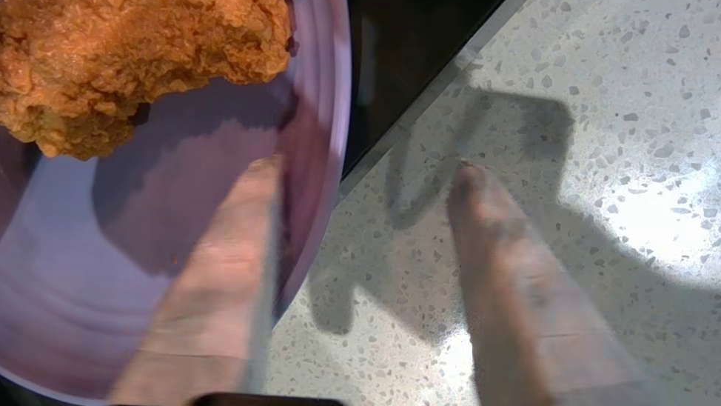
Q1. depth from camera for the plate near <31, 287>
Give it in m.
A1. ~0.158 meters

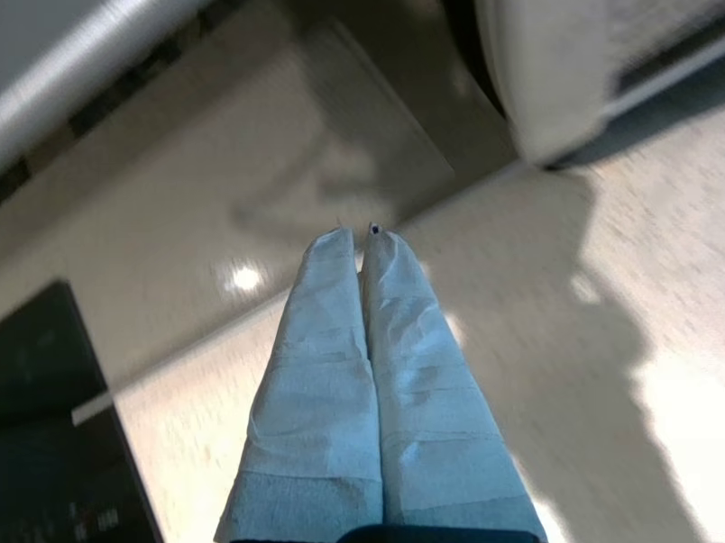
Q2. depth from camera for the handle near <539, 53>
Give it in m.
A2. ~0.197 meters

